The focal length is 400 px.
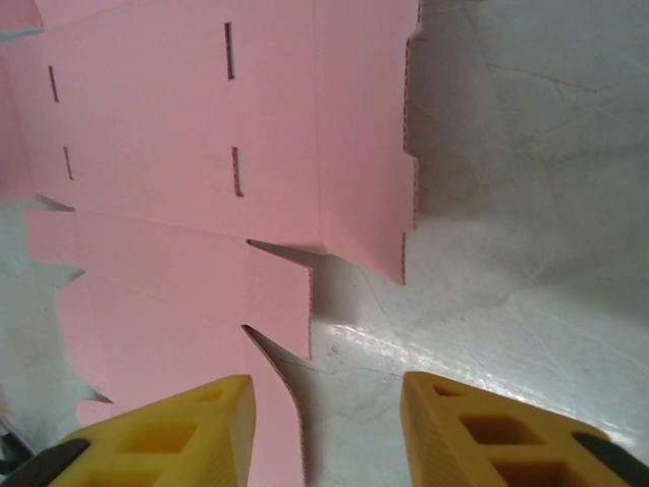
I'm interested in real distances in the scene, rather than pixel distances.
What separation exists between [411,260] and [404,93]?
5.2 centimetres

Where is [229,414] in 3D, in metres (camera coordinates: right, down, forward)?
(-0.017, 0.031, 0.072)

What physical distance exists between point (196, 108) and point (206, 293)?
84 millimetres

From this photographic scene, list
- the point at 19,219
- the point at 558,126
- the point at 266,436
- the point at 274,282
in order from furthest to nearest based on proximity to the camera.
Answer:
the point at 19,219 > the point at 266,436 > the point at 274,282 > the point at 558,126

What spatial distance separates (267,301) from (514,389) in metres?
0.096

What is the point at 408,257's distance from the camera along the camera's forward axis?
0.430 feet

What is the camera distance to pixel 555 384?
4.51 inches

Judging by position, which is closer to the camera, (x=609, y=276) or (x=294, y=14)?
(x=609, y=276)

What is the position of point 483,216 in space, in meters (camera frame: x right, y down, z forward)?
(0.046, -0.008, 0.115)

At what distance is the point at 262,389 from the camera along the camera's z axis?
18.4 centimetres

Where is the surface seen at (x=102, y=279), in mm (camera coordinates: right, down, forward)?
(-137, 22, 244)

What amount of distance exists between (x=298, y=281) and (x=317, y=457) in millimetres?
84

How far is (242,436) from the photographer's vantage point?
82mm

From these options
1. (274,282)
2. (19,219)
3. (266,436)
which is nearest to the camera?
(274,282)

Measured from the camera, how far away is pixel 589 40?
0.305ft

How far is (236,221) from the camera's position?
6.60 inches

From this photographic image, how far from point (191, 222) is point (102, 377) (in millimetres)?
166

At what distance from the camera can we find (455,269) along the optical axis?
12.3 cm

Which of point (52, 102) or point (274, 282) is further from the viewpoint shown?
point (52, 102)

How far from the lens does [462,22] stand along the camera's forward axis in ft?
0.350

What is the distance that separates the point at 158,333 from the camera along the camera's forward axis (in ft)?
0.732

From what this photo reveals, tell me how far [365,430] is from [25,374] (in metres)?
0.385

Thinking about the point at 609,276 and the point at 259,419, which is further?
the point at 259,419
